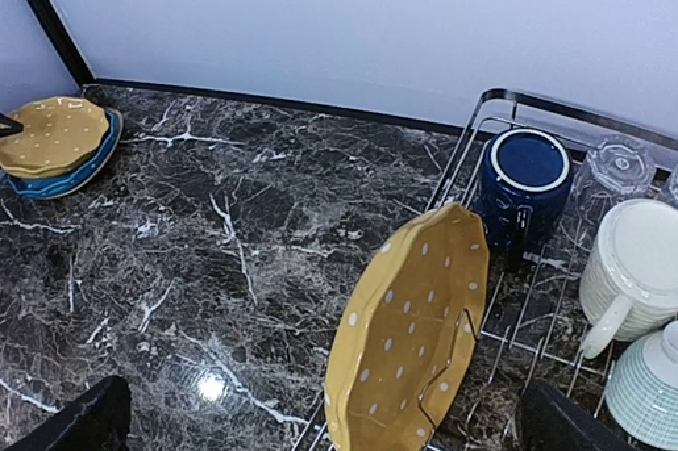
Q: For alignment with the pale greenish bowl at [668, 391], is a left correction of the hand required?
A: no
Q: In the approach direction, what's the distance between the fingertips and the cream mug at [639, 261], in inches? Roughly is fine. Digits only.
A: 6
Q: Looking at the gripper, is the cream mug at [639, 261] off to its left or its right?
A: right
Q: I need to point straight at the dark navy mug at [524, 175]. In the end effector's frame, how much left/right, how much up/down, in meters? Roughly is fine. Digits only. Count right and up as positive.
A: (0.17, -0.06)
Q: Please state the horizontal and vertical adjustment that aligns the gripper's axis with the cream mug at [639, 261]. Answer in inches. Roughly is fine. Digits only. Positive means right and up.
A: (9, -3)
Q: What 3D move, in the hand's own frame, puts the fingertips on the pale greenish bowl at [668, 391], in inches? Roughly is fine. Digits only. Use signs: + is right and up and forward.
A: (9, -5, 3)
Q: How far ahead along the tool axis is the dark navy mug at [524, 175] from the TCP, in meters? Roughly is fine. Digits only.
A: 0.26
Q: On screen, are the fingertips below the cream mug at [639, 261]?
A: yes
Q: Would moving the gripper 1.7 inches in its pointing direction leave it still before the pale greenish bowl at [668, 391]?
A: yes
